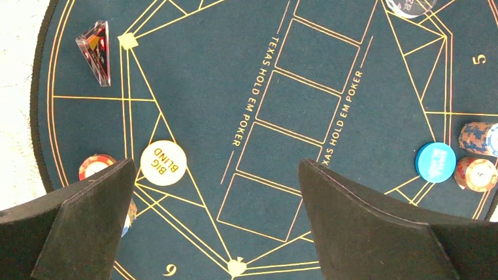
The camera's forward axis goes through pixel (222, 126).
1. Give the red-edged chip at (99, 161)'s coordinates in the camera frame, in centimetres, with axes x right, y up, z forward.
(-13.0, -3.8, 29.6)
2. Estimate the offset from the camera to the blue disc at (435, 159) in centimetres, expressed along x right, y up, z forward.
(26.2, -4.1, 34.1)
